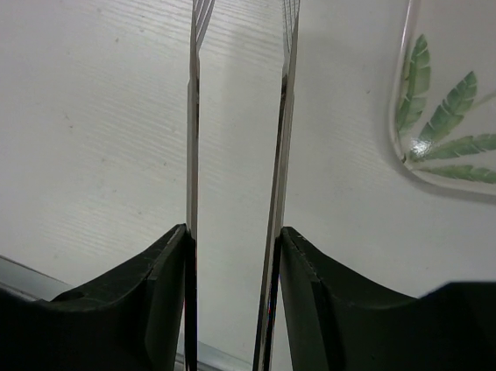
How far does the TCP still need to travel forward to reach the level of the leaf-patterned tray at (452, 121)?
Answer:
0.099 m.
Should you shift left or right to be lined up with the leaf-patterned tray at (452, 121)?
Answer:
Right.
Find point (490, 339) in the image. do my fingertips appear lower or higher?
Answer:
Higher.
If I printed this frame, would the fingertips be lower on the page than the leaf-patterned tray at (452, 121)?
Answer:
Yes.
